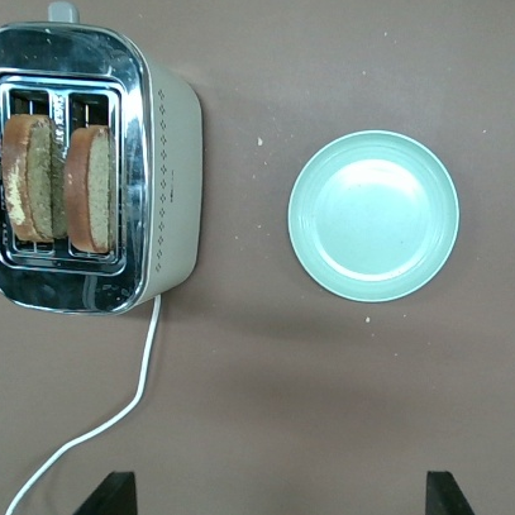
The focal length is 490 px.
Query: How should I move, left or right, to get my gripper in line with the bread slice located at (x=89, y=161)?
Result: The bread slice located at (x=89, y=161)? left.
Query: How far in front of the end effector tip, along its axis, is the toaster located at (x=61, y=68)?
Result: Approx. 0.261 m.
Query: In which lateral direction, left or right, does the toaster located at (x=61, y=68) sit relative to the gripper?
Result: My answer: left.
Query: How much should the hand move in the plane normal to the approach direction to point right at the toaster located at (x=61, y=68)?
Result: The in-plane displacement from the gripper axis to the toaster located at (x=61, y=68) amounts to 0.201 m to the left and 0.230 m up.
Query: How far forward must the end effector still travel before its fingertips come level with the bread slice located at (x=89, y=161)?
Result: 0.234 m in the pointing direction.
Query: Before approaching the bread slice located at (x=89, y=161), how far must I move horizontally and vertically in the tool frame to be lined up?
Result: Shift 0.168 m to the left and 0.149 m up.
